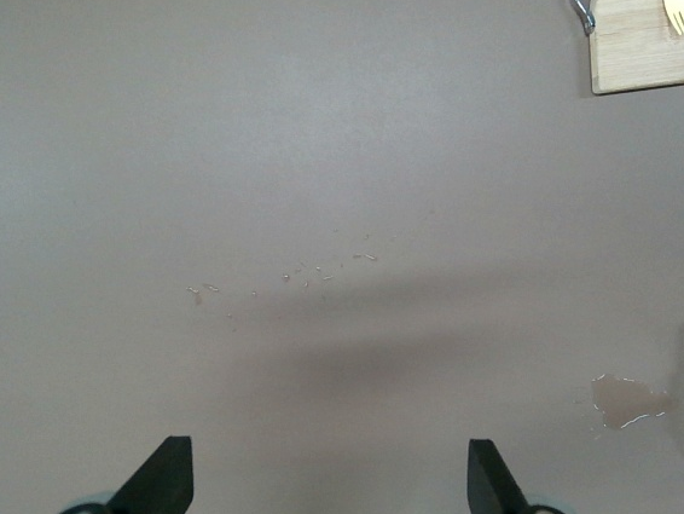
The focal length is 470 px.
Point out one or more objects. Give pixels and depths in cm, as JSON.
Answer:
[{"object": "stain", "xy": [626, 399], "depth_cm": 53.1}]

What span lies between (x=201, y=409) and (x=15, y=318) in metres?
0.24

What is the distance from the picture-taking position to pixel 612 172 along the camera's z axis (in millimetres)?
494

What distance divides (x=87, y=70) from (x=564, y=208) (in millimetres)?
531

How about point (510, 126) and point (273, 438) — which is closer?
point (510, 126)

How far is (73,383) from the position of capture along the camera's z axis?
56.5 cm

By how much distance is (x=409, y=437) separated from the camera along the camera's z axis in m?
0.55

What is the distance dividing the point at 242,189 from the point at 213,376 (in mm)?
222

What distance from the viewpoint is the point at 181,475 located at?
0.472 feet

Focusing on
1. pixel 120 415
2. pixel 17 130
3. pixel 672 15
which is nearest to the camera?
pixel 672 15

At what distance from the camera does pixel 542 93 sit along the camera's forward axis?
0.48 meters

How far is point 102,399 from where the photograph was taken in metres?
0.57

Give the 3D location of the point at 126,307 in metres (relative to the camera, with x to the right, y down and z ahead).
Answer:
(-0.249, 0.059, 0.547)

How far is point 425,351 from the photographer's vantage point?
53.6 cm

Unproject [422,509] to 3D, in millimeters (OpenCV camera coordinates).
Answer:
(100, 315, 566)

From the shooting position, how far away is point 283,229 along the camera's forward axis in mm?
523

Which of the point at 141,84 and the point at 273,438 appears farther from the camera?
the point at 273,438

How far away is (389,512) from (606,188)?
18.11 inches
